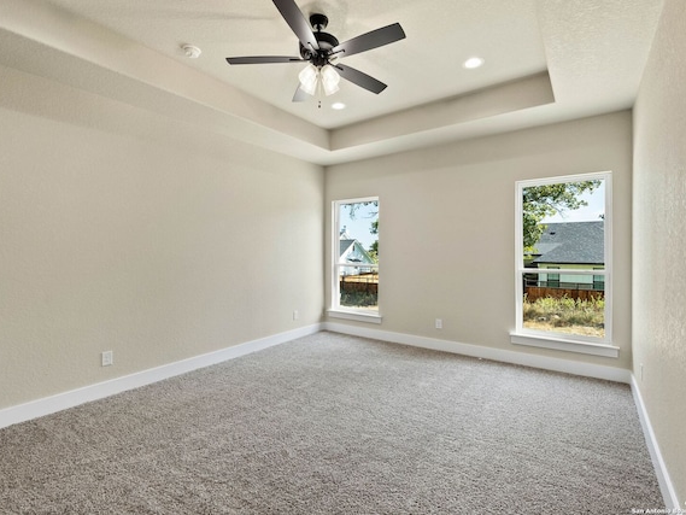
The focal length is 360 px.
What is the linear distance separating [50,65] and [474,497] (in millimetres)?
3955

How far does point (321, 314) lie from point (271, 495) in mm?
3841

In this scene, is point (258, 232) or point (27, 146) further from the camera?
point (258, 232)

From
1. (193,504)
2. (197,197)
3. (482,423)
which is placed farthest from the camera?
(197,197)

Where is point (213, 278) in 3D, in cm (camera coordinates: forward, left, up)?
(415, 148, -24)

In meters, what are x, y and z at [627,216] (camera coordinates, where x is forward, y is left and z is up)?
(3.39, -2.74, 0.39)

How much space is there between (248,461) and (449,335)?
3.02m

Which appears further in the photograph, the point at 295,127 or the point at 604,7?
the point at 295,127

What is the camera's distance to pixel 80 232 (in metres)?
3.08

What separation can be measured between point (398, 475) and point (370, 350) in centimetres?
256

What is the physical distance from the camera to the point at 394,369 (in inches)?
152

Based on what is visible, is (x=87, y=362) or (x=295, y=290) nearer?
(x=87, y=362)

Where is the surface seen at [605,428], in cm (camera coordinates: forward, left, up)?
(254, -190, -124)

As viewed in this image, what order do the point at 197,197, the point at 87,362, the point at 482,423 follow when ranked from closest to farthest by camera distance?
the point at 482,423, the point at 87,362, the point at 197,197

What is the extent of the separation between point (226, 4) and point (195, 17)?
29 centimetres

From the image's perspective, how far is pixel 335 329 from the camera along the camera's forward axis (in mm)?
5624

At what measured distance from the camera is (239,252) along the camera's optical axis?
14.5 feet

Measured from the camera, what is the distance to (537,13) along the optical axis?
2.25 m

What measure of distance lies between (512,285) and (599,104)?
6.43 ft

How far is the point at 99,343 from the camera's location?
3205 mm

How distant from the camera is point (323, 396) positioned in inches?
126

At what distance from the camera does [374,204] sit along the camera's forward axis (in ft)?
17.3

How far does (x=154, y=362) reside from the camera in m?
3.60
